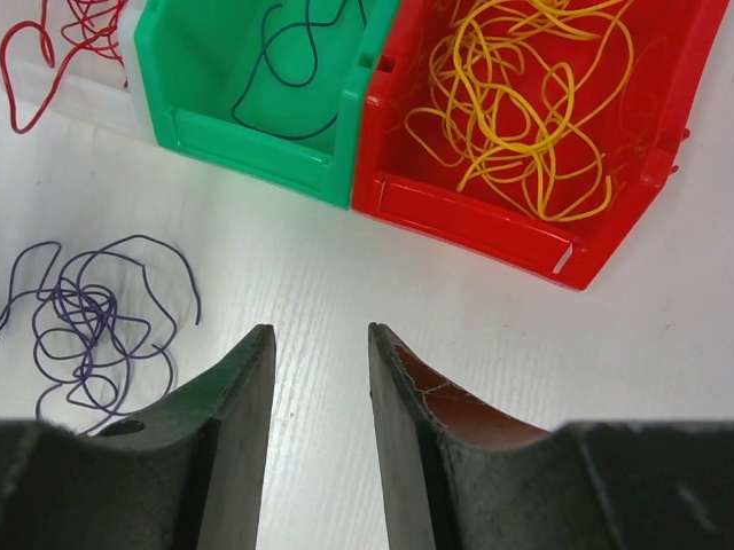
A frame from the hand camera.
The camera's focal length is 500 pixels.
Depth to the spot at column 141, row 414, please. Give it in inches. 3.1 inches
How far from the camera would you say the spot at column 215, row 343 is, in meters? 0.294 meters
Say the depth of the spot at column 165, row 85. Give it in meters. 0.251 meters
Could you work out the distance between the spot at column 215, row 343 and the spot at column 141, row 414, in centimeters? 22.2 centimeters
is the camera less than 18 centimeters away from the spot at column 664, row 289 no
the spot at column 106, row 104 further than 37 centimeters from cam no
